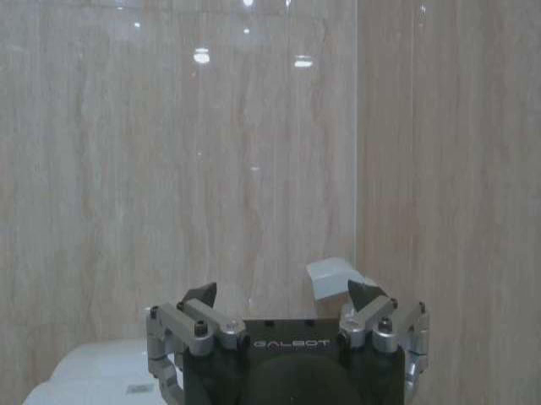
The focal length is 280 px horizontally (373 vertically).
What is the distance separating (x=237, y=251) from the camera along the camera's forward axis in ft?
2.333

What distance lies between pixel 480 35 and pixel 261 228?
1.683 ft

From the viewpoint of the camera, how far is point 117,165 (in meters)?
0.682

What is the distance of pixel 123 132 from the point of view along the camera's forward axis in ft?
2.236

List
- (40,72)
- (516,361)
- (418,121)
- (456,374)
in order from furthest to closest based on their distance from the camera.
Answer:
(40,72) > (418,121) > (456,374) > (516,361)

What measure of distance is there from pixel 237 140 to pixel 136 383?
451 millimetres

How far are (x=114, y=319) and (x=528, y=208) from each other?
81.1 centimetres

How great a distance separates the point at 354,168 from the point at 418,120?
0.838ft

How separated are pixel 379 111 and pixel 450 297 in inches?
13.51

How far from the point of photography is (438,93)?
1.433ft

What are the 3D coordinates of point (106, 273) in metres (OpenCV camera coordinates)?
(-0.416, 0.130, 0.685)

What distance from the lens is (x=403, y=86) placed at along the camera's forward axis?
0.532m

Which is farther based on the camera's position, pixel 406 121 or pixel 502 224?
pixel 406 121

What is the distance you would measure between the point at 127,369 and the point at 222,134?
439 mm

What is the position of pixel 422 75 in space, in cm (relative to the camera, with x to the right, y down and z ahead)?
(26.1, -16.9, 47.5)

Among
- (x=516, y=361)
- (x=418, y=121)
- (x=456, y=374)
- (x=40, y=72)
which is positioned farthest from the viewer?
(x=40, y=72)

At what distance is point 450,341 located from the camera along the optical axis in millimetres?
404

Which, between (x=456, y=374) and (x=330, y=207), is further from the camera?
(x=330, y=207)

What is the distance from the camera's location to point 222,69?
69.9cm

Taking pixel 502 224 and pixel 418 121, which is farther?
pixel 418 121

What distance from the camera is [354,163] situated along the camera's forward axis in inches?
28.95

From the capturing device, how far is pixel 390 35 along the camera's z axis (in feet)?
1.917

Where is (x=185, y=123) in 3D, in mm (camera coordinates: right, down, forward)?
(-219, -155, 693)
